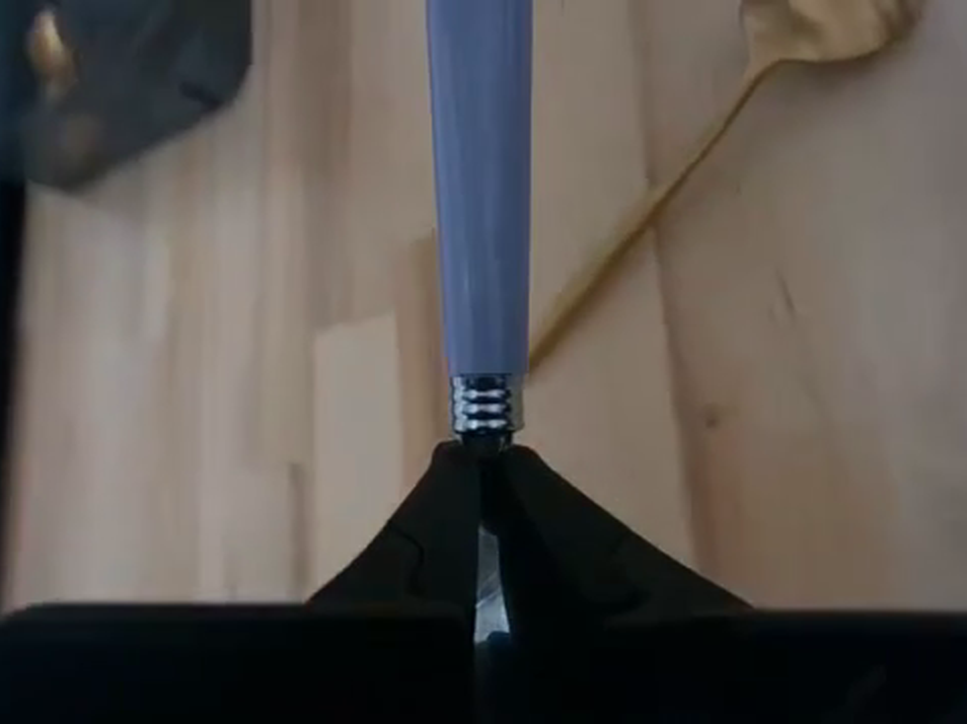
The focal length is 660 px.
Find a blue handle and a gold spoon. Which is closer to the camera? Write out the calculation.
Blue handle: pixel (479, 57), depth ≈ 10.1 cm
Gold spoon: pixel (803, 31), depth ≈ 16.7 cm
Comparison: 10.1 < 16.7
Closer to the camera: blue handle
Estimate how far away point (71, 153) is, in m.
0.338
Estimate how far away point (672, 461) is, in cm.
17.9
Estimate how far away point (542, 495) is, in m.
0.086
